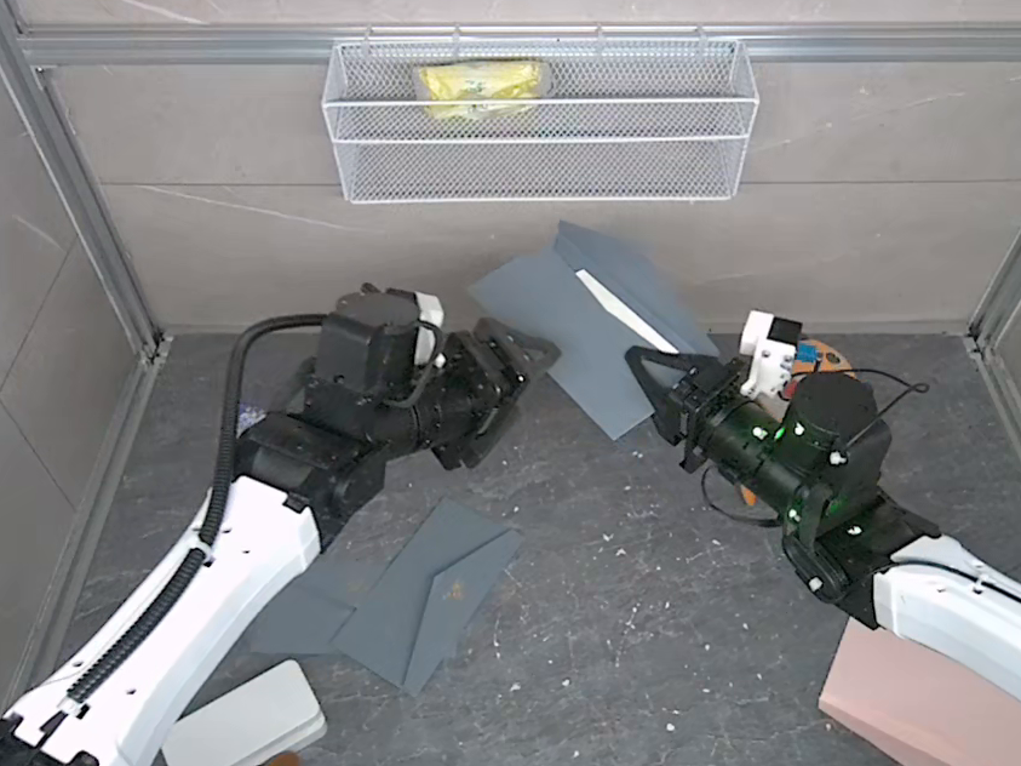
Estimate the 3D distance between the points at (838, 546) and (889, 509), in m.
0.054
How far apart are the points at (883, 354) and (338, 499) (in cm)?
90.7
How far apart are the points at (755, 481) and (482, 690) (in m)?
0.396
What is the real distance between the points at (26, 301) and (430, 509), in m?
0.525
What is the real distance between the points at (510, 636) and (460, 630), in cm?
5.4
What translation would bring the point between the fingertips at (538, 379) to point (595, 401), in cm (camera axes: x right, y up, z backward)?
4.8, -1.9, 1.5
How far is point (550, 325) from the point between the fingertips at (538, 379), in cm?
6.1
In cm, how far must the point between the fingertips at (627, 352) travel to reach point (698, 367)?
6.8
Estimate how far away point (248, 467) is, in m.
0.539
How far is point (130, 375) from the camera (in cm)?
126.0
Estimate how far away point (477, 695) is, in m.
0.903
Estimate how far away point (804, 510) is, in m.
0.650
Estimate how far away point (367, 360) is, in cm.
56.9
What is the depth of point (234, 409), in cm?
56.6
